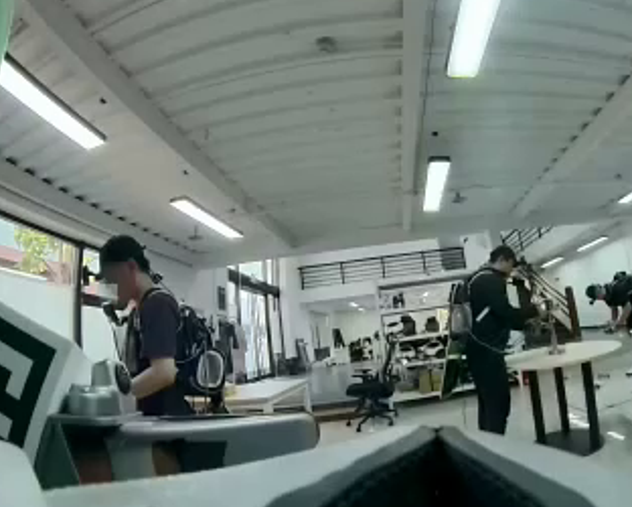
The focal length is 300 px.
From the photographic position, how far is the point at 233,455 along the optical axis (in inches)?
5.61

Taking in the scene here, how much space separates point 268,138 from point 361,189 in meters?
1.398

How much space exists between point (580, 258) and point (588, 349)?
4141mm

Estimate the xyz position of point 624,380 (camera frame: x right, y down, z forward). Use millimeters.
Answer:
(3545, 1558, 2163)

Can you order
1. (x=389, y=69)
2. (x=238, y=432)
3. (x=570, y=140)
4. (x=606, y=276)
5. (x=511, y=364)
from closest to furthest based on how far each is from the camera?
(x=238, y=432) → (x=511, y=364) → (x=389, y=69) → (x=570, y=140) → (x=606, y=276)

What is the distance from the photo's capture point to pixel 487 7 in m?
1.074

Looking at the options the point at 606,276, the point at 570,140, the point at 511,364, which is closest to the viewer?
the point at 511,364

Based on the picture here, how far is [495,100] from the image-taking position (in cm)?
213.6

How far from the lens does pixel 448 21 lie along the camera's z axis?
1.554 meters

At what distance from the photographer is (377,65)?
6.462 feet

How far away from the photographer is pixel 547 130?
2.398m

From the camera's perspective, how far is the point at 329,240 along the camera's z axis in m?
4.992

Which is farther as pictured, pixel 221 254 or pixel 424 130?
pixel 221 254

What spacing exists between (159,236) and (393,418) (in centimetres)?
427.2

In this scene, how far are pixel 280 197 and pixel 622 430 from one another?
429.9 centimetres

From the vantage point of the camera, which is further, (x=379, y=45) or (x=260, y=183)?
(x=260, y=183)

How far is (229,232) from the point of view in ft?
12.192

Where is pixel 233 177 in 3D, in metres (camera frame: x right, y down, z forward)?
(-0.901, -0.807, 3.442)

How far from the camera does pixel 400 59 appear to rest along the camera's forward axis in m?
1.891

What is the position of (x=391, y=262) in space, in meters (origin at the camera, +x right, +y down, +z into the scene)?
(1.231, 0.146, 4.959)

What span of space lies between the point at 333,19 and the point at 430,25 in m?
0.600

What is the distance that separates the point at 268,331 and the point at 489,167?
458.5 centimetres

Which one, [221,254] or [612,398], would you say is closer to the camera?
[612,398]
